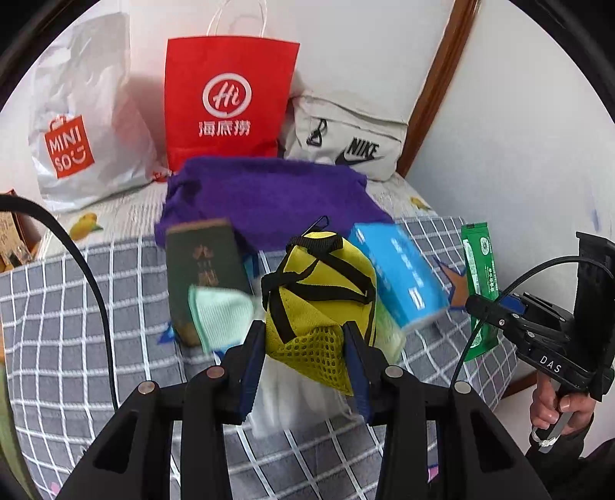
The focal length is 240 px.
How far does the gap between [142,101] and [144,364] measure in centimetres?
52.1

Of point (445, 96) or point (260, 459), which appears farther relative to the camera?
point (445, 96)

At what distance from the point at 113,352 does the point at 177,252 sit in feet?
0.446

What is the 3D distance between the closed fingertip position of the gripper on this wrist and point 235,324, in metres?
0.076

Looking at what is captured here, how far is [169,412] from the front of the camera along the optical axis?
6.1cm

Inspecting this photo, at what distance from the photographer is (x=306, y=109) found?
1.347 ft

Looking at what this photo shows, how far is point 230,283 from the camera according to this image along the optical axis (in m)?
0.209

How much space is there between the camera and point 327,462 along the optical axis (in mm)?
173

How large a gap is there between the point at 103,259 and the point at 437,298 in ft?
1.443

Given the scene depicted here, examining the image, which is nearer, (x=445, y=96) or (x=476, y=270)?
(x=476, y=270)

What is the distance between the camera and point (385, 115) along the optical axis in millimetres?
484

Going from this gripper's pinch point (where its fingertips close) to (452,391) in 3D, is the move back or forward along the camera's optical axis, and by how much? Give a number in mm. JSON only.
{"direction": "back", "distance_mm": 70}

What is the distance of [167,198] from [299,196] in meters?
0.230

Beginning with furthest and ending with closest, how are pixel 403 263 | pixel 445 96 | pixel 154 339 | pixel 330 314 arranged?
pixel 445 96 → pixel 403 263 → pixel 154 339 → pixel 330 314

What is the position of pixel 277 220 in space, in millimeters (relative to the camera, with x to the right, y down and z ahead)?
(-38, -71, 359)

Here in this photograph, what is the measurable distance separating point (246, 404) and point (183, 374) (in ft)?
0.544

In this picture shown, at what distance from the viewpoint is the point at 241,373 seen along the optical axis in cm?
7.7

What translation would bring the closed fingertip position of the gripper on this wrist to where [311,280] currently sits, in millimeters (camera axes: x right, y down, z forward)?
(5, -27, 5)

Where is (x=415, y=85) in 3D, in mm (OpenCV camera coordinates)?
(366, -586, 526)

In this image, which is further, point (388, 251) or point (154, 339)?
point (388, 251)

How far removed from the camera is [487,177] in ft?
1.614

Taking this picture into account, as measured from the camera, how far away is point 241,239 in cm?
28.9

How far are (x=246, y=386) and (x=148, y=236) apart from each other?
28.3 centimetres

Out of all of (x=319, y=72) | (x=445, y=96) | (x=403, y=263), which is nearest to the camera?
(x=403, y=263)

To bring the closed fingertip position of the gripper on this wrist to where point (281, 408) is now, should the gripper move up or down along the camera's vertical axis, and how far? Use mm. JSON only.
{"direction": "down", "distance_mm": 103}

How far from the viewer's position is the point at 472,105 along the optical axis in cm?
44.1

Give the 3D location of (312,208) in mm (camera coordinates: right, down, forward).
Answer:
(17, -102, 404)
